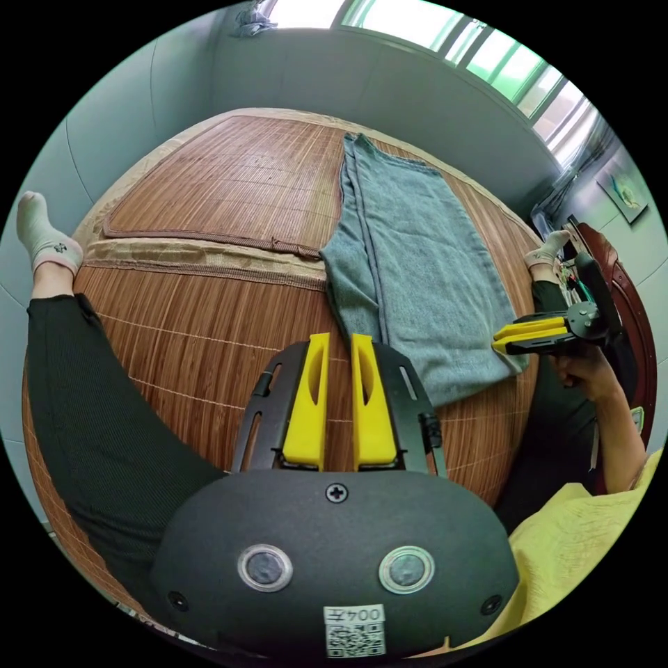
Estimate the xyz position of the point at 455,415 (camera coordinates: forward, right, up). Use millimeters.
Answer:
(229, 166, -105)

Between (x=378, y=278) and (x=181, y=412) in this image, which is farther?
(x=378, y=278)

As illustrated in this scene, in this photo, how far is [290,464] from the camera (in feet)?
0.20

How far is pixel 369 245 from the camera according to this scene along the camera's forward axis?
253mm

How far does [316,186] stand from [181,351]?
0.35 m

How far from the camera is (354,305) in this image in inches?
8.48

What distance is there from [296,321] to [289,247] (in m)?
0.11

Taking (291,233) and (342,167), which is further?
(342,167)

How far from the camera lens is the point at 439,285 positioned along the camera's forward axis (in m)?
0.27

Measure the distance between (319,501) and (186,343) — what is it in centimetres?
21.6

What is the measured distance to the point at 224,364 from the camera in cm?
18.6

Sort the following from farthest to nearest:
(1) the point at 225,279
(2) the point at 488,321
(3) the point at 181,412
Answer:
(2) the point at 488,321, (1) the point at 225,279, (3) the point at 181,412

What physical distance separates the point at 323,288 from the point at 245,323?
0.324 ft

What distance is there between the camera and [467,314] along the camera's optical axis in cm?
26.3

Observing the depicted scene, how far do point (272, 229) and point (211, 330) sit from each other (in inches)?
6.43

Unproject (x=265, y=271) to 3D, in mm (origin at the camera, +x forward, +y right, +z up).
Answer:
(219, -84, 82)

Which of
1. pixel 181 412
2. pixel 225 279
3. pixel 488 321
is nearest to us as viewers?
pixel 181 412

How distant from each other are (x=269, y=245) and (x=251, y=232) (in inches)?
1.51

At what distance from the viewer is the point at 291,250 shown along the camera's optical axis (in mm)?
240

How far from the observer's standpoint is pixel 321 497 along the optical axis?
4.4 cm

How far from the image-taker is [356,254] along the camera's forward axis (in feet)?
0.77

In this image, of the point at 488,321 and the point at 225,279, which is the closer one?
the point at 225,279

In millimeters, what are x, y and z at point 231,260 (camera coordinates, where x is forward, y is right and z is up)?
(217, -132, 100)
